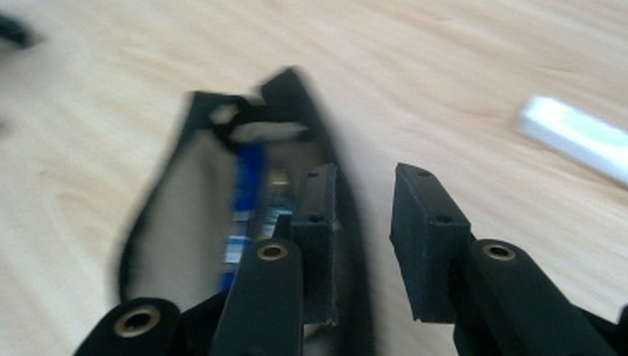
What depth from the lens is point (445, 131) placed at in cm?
23.6

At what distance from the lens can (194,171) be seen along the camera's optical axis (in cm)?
20.3

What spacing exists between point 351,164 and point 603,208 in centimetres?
14.7

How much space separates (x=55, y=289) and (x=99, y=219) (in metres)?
0.047

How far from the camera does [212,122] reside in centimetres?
20.3

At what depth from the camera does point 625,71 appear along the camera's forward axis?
237mm

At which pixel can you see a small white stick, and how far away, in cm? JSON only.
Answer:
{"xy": [602, 151], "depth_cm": 19.4}

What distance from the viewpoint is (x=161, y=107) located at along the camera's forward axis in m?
0.281

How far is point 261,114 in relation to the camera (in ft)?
0.726

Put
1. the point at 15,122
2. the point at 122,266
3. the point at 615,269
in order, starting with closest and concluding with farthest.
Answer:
the point at 122,266, the point at 615,269, the point at 15,122

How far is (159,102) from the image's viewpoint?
0.929 feet

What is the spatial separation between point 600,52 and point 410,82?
135 mm

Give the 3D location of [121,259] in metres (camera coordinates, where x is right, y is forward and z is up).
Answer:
(-0.073, 0.140, -0.031)

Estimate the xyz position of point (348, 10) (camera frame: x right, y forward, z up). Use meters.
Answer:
(0.029, 0.300, 0.139)

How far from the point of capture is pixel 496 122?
0.233m

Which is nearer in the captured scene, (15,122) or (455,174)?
(455,174)

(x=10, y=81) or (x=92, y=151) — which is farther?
(x=10, y=81)

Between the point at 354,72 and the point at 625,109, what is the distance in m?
0.179
